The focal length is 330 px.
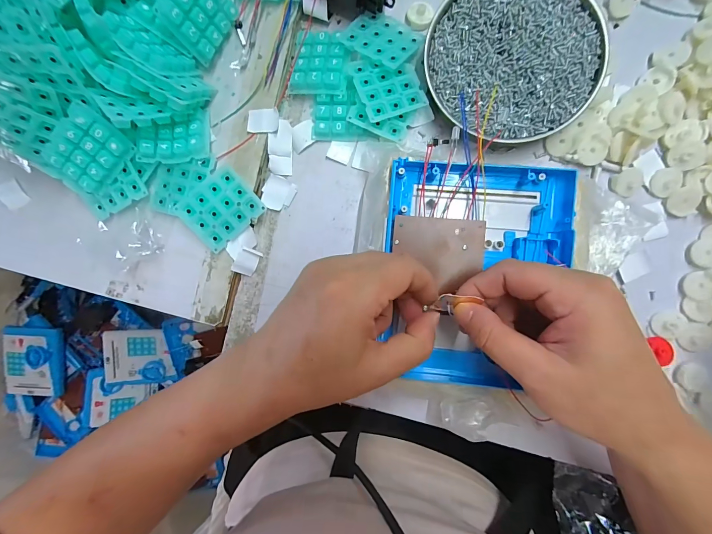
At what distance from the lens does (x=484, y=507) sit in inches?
11.62

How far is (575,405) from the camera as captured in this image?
161mm

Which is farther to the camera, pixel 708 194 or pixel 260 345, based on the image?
pixel 708 194

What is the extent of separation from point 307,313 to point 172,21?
253 millimetres

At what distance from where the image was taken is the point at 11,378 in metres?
0.75

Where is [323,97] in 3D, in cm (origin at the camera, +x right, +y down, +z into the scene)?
(-2.8, -14.7, 28.3)

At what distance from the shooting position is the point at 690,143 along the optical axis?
258 mm

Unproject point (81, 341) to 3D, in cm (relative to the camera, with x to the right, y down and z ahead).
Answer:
(-65.4, 17.8, 77.5)

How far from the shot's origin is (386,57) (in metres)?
0.26

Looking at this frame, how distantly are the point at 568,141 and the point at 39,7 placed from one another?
39.4 centimetres

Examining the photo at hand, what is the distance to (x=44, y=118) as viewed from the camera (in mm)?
248

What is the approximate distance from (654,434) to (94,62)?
41.1cm

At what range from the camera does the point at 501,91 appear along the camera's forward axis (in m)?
0.26

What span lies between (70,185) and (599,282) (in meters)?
0.39

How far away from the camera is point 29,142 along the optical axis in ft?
0.83

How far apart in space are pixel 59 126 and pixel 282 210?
17.8 centimetres

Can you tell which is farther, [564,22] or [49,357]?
[49,357]

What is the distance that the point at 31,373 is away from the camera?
2.428 feet

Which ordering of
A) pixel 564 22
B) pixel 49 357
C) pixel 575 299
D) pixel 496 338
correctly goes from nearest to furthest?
pixel 575 299 → pixel 496 338 → pixel 564 22 → pixel 49 357

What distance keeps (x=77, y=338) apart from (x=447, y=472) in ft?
2.90

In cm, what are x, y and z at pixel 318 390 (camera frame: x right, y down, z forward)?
(-2.0, 6.6, 17.4)

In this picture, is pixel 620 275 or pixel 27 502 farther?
pixel 620 275

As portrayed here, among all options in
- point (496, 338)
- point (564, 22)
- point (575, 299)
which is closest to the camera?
point (575, 299)
